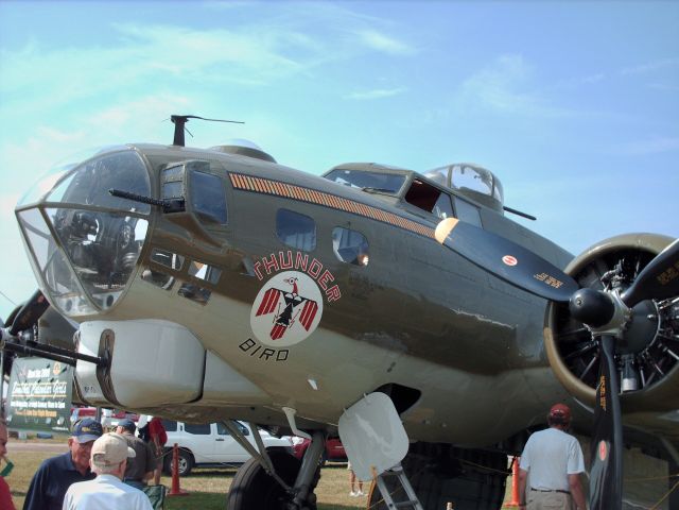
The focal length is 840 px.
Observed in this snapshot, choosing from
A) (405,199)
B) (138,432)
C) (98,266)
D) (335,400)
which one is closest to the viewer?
(98,266)

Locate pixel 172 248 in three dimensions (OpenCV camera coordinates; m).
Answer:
(-1.29, -0.05, 6.45)

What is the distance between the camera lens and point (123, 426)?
8.34 metres

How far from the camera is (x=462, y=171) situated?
1082cm

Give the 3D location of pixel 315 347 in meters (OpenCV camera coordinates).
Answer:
(-0.21, 0.80, 7.23)

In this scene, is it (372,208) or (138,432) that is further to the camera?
(138,432)

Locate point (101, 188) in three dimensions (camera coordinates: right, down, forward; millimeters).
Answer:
(-1876, -522, 6590)

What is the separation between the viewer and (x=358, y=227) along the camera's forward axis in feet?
25.3

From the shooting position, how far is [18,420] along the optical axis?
9.34 metres

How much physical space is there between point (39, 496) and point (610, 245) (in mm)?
5208

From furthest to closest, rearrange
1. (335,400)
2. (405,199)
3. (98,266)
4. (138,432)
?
(138,432), (405,199), (335,400), (98,266)

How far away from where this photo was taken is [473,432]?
29.9 feet

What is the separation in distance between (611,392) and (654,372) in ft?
1.85

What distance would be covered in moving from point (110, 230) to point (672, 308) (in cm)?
475

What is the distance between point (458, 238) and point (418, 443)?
3.43m

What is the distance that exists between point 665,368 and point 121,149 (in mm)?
4982

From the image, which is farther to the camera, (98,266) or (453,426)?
(453,426)

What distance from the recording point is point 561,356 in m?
7.79

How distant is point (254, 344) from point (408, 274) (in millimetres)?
1788

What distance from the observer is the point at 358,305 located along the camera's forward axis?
7.44 m

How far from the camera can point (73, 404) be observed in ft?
30.6

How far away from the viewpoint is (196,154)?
7102 mm

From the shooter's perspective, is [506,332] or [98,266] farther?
[506,332]
